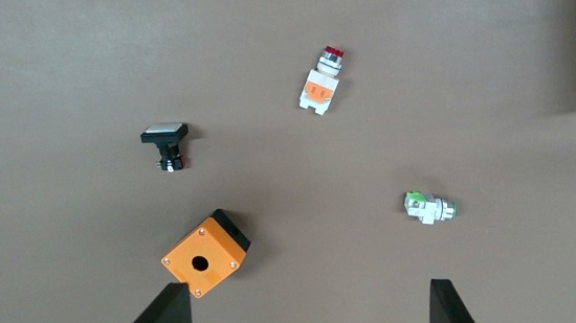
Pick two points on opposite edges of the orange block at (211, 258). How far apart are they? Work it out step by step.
Real size ~ 7.3 cm
Endpoints: (189, 234), (228, 276)
Size in the image = sqrt((228 - 189)**2 + (276 - 234)**2) = 57 px
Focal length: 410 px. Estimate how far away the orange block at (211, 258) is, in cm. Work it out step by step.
Depth = focal length * real size / size in the image = 410 * 7.3 / 57 = 52.5 cm
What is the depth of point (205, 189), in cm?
55.7
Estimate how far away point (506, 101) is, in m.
0.518
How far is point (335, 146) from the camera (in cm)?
53.8
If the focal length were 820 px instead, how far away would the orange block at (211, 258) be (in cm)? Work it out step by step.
Depth = focal length * real size / size in the image = 820 * 7.3 / 57 = 105.0 cm
